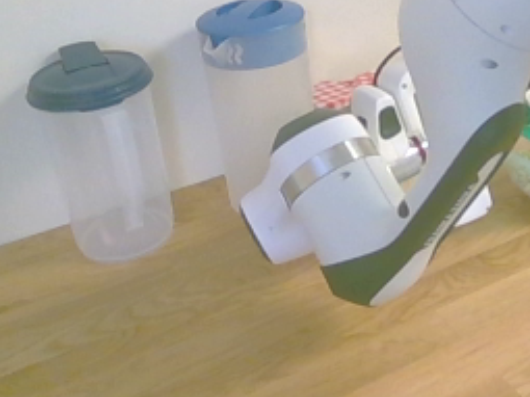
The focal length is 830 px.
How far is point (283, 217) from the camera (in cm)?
76.4
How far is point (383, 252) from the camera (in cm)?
67.5
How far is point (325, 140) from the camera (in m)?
0.72
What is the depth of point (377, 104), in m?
0.82
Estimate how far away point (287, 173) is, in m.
0.73
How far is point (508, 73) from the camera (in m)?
0.55
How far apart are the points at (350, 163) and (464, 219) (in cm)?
23.6
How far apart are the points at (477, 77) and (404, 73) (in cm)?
5.1
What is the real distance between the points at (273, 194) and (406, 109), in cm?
22.6
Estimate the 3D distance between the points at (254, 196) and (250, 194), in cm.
1.0
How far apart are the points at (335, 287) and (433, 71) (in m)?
0.26
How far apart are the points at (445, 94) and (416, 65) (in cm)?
2.8
